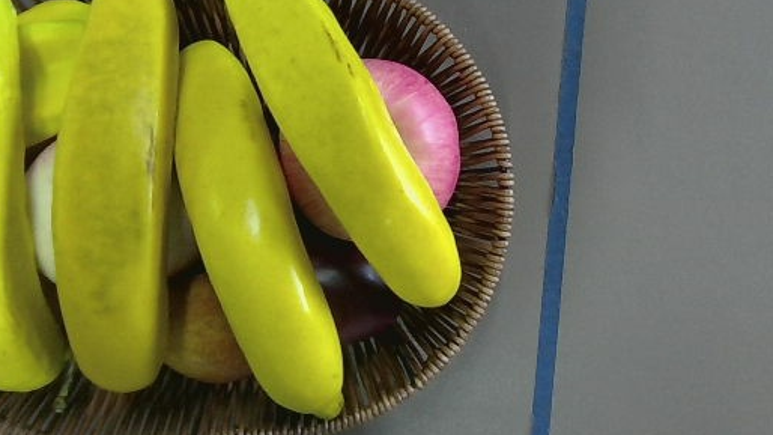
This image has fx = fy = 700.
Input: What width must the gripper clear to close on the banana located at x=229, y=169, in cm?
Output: Around 3.7 cm across.
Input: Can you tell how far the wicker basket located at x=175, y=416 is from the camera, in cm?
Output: The camera is 33.1 cm from the wicker basket located at x=175, y=416.
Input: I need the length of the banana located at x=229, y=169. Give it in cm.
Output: It comes to about 17.0 cm.
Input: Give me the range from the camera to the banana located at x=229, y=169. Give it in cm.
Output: 27.4 cm, roughly.
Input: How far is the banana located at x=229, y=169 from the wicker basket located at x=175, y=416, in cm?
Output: I'd say 13.8 cm.
